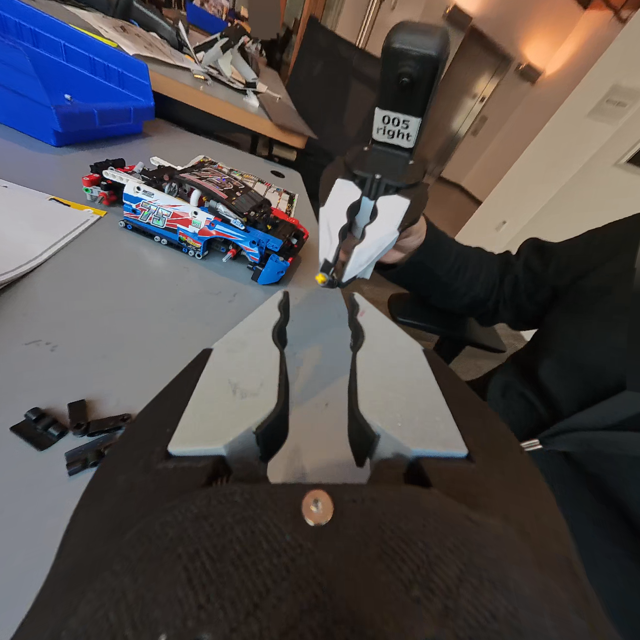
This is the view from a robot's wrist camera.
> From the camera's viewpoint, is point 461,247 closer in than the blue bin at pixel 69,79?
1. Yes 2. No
1. Yes
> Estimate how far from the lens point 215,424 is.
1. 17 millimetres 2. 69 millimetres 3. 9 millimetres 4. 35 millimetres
2. 69 millimetres
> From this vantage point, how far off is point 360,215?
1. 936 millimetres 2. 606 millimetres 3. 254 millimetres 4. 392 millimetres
3. 254 millimetres
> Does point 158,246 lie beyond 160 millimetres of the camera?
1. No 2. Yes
2. Yes
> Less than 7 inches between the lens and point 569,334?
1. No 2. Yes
1. No
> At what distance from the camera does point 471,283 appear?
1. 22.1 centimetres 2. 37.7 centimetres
2. 37.7 centimetres
